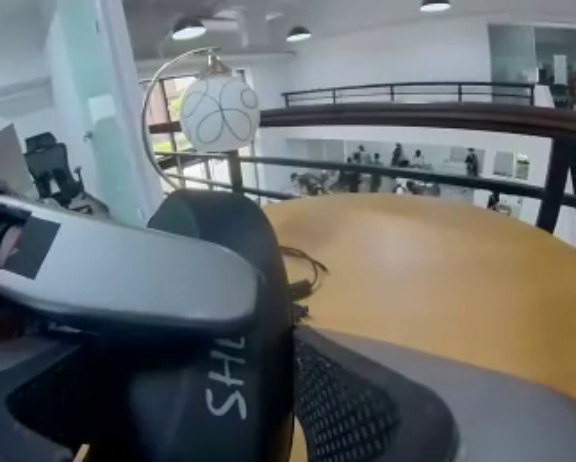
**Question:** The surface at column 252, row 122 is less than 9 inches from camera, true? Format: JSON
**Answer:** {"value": false}

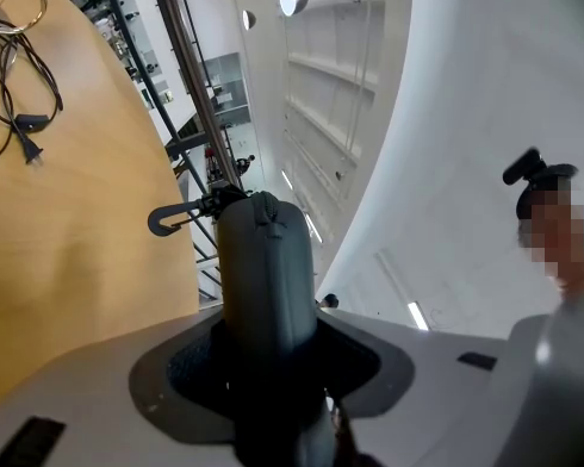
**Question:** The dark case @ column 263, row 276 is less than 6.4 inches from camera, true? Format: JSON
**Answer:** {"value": true}

